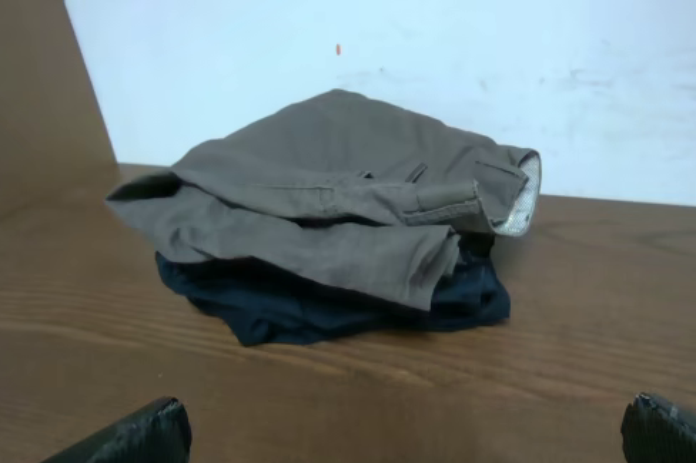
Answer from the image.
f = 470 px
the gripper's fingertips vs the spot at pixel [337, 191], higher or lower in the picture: lower
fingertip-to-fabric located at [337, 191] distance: 21.3 cm
